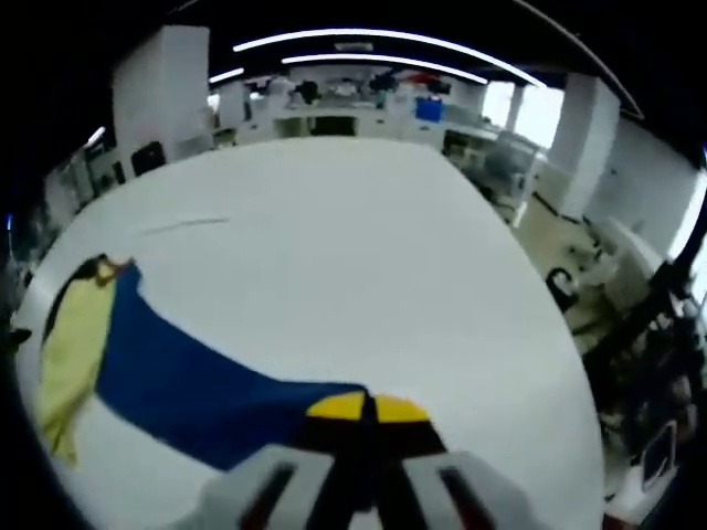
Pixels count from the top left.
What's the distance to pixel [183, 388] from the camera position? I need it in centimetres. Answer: Estimated at 12.1 cm.
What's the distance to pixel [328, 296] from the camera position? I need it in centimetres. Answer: Estimated at 21.7 cm.
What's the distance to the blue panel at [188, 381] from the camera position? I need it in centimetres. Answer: Estimated at 12.6 cm.
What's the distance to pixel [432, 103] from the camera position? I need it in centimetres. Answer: Estimated at 167.6 cm.
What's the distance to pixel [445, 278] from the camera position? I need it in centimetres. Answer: Estimated at 24.3 cm.
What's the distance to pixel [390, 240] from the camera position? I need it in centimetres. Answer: Estimated at 28.5 cm.
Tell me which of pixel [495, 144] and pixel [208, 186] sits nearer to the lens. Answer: It looks like pixel [208, 186] is nearer.
